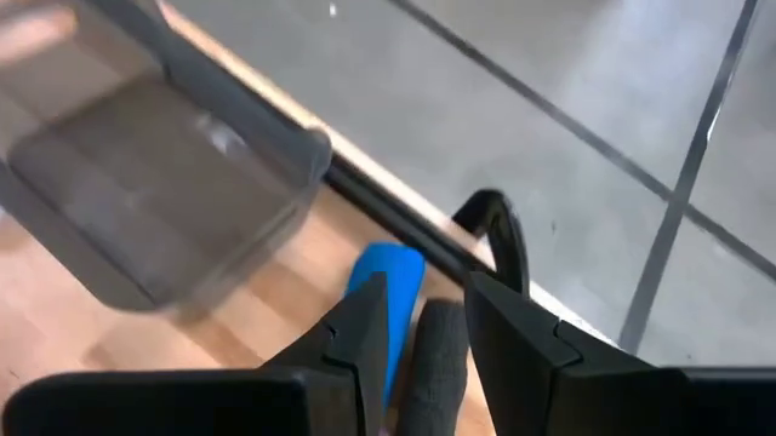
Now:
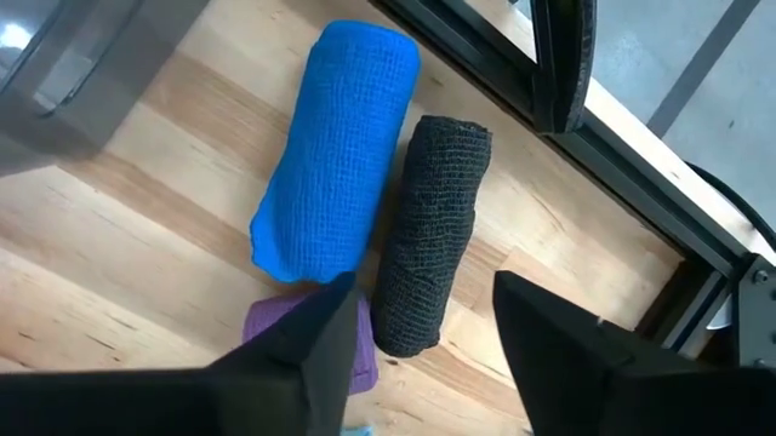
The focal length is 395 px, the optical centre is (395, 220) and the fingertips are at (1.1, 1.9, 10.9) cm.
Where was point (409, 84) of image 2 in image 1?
[418, 279]
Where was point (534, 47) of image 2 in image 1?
[493, 264]
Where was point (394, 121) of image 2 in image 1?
[410, 301]
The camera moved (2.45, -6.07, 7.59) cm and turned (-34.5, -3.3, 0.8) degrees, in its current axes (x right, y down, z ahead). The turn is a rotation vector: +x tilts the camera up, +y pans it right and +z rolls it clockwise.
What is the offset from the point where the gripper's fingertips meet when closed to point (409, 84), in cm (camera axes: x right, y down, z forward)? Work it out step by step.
Same point in image 1: (418, 279)
Lens distortion: small
Without the rotation = (418, 279) rotated by (34.5, 3.3, -0.8) degrees = (444, 26)
Shift in y = 26 - 84 = -58 px
Pixels from centre = 26 - 220 = -194 px
Depth = (focal length · move down - pixels from centre · move ahead) / shift = (395 · (-6.07) - (-194) · 7.59) / (-58) = (-2397.65 - (-1472.46)) / (-58) = -925.19 / (-58) = 16.0 cm
Right of the camera = (x - centre x) · depth / focal length = (409 - 395) · 16.0 / 395 = 0.6 cm
Down from the camera = (y - centre y) · depth / focal length = (84 - 220) · 16.0 / 395 = -5.5 cm
From the fingertips = (right, down, depth) - fingertips = (0.6, -5.5, 16.0) - (1.1, 1.9, 10.9) = (-0.5, -7.4, 5.1) cm
Between the fingers? no
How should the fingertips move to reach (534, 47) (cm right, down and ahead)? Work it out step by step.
Same point in image 1: (493, 264)
Lens distortion: small
Without the rotation = (493, 264) rotated by (34.5, 3.3, -0.8) degrees = (532, 5)
Shift in y = 5 - 47 = -42 px
Pixels from centre = 5 - 220 = -215 px
Depth = (focal length · move down - pixels from centre · move ahead) / shift = (395 · (-6.07) - (-215) · 7.59) / (-42) = (-2397.65 - (-1631.85)) / (-42) = -765.8 / (-42) = 18.2 cm
Right of the camera = (x - centre x) · depth / focal length = (534 - 395) · 18.2 / 395 = 6.4 cm
Down from the camera = (y - centre y) · depth / focal length = (47 - 220) · 18.2 / 395 = -8.0 cm
From the fingertips = (right, down, depth) - fingertips = (6.4, -8.0, 18.2) - (1.1, 1.9, 10.9) = (5.3, -9.9, 7.3) cm
Between the fingers? no
